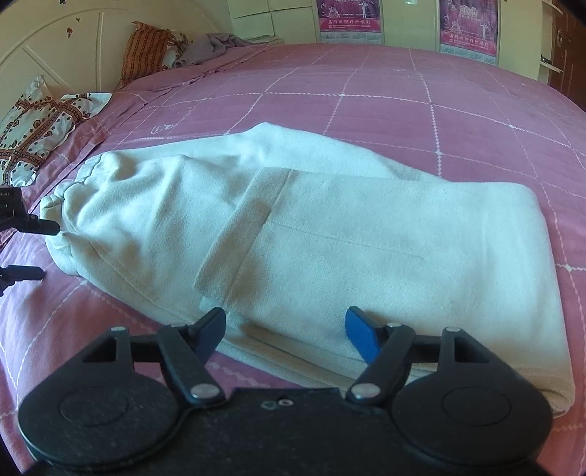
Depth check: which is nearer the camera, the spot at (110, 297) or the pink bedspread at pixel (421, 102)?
The spot at (110, 297).

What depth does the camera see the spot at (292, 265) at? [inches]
Around 7.2 inches.

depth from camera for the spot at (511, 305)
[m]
Around 0.130 metres.

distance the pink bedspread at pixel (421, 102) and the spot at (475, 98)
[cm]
Around 16.0 centimetres.

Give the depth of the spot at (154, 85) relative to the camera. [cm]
Around 69.0 centimetres.

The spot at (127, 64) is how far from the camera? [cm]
Around 74.3 centimetres.

